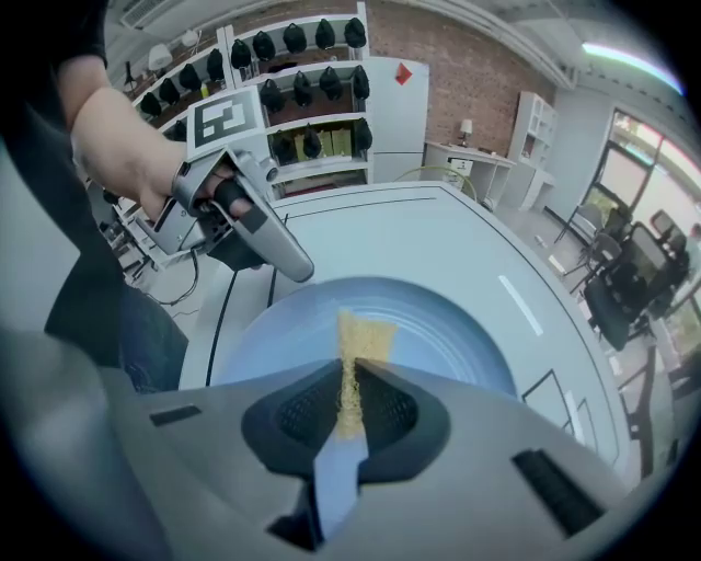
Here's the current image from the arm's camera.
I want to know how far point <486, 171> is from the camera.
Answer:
It's roughly 157.1 centimetres from the lens.
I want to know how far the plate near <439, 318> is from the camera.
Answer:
It's roughly 15.1 centimetres from the lens.
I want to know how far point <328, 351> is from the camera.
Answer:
It's roughly 15.8 centimetres from the lens.
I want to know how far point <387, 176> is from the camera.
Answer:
It's roughly 149.3 centimetres from the lens.
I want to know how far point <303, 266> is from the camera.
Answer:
It's roughly 15.1 centimetres from the lens.
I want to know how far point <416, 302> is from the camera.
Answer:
It's roughly 16.3 centimetres from the lens.
